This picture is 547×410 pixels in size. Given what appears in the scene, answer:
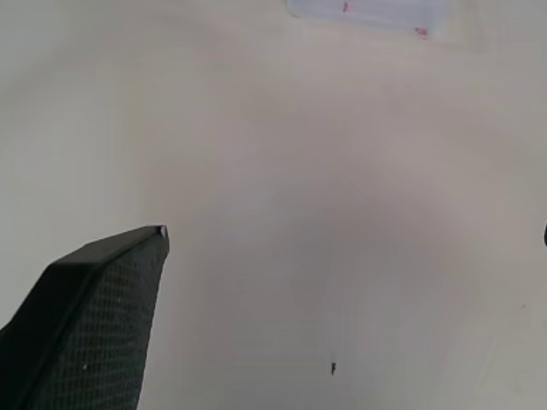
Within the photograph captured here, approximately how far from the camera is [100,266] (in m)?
0.078

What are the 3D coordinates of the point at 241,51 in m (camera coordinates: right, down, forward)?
(-0.018, -0.087, 0.322)

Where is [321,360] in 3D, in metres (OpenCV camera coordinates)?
(0.016, 0.053, 0.192)

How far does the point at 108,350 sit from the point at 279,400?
11.1 centimetres

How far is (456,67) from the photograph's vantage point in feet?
1.098

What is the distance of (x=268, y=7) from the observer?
0.356 meters

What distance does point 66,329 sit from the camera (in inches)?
2.64

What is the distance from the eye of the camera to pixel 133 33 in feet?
1.057

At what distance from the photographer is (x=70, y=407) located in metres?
0.066

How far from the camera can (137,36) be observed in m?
0.321

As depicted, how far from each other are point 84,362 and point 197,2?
1.043ft

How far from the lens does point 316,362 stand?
19.1cm

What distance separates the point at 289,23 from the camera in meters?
0.348

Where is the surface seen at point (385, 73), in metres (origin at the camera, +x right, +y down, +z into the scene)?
(0.065, -0.077, 0.323)
